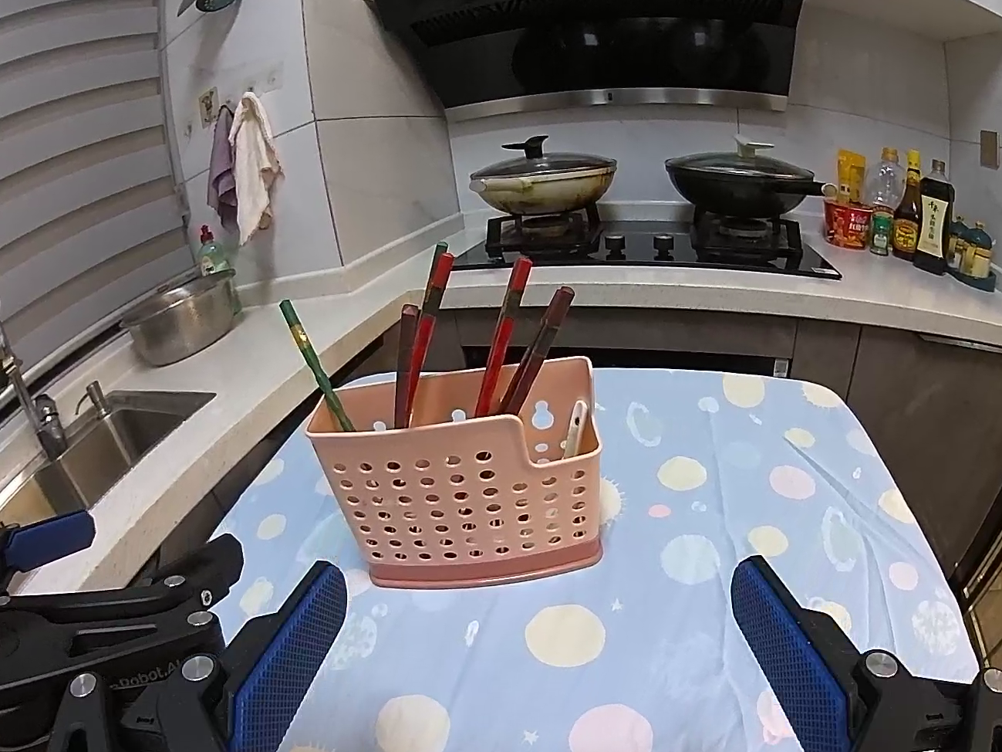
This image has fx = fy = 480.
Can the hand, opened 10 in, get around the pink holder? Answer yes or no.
Yes.
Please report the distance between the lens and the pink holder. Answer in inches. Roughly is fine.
12 in.
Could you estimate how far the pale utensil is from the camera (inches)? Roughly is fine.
13 in.
